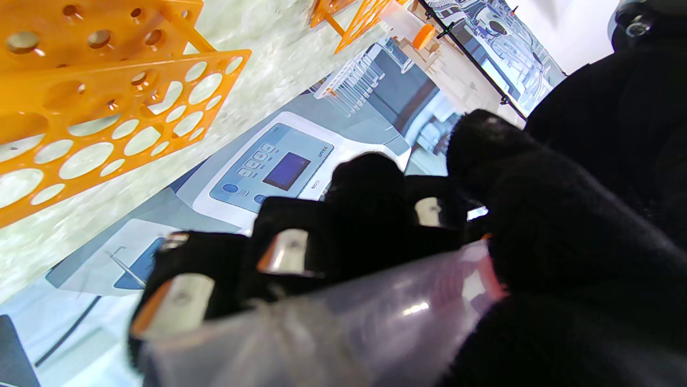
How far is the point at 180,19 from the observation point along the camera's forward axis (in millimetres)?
193

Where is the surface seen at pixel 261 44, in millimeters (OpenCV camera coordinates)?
(-93, -173, 338)

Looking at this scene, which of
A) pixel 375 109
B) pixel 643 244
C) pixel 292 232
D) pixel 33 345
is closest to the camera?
pixel 643 244

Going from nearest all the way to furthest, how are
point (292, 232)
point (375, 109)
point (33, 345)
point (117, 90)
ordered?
point (292, 232) < point (117, 90) < point (33, 345) < point (375, 109)

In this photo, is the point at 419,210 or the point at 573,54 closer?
the point at 419,210

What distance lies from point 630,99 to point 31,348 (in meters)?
0.687

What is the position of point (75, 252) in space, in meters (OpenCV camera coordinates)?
(-0.431, 0.094, 0.469)

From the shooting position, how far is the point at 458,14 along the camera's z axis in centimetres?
178.2

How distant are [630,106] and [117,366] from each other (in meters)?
0.648

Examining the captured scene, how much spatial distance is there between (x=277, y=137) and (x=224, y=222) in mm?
293

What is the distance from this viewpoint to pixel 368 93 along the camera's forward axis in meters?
1.184

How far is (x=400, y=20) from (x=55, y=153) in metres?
0.439

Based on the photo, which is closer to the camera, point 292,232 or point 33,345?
point 292,232

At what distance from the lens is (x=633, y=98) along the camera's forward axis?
0.140m

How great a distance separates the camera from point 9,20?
125 millimetres

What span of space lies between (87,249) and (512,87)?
6.681ft

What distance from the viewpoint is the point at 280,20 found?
1.081 feet

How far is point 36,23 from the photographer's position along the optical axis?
0.133 meters

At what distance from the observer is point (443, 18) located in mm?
1613

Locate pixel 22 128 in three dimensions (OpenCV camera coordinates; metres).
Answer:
(-0.191, -0.039, 0.172)

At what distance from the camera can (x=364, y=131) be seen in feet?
3.435

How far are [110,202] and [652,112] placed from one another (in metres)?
0.469

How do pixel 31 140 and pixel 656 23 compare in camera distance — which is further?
pixel 31 140
